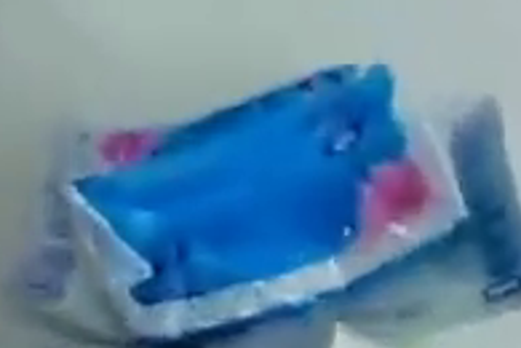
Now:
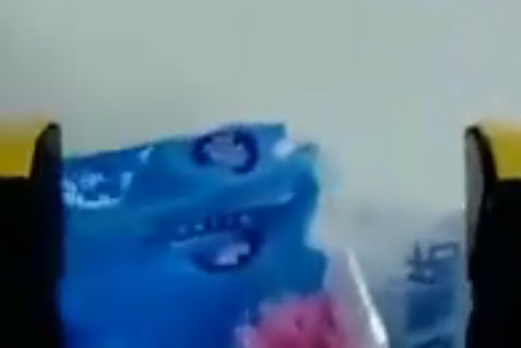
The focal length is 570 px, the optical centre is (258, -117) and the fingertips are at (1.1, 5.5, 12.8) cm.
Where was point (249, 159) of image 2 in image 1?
[338, 84]
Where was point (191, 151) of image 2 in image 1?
[296, 87]
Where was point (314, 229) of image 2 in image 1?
[396, 110]
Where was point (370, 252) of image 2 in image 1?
[435, 121]
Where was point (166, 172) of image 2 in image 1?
[284, 104]
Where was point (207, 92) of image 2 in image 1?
[267, 60]
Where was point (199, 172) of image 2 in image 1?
[309, 94]
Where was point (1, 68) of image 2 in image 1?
[96, 71]
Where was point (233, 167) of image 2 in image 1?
[331, 88]
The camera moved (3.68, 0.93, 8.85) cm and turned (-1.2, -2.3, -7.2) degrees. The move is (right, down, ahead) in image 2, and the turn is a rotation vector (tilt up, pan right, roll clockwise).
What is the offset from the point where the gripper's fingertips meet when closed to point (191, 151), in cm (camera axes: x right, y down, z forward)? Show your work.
Same point in image 1: (296, 87)
Lens distortion: too large to triangulate
Depth by eye ≈ 15.3 cm
Right of the camera ≈ -2.0 cm
Down from the camera ≈ 7.8 cm
From the fingertips = (right, down, depth) - fingertips = (-2.0, 7.8, 15.3) - (1.1, 5.5, 12.8) = (-3.1, 2.3, 2.5) cm
Between the fingers? no
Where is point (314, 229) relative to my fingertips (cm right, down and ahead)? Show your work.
Same point in image 1: (396, 110)
Lens distortion: too large to triangulate
Depth by eye ≈ 11.6 cm
Right of the camera ≈ 1.3 cm
Down from the camera ≈ 8.1 cm
From the fingertips = (right, down, depth) - fingertips = (1.3, 8.1, 11.6) - (1.1, 5.5, 12.8) = (0.2, 2.6, -1.2) cm
Between the fingers? no
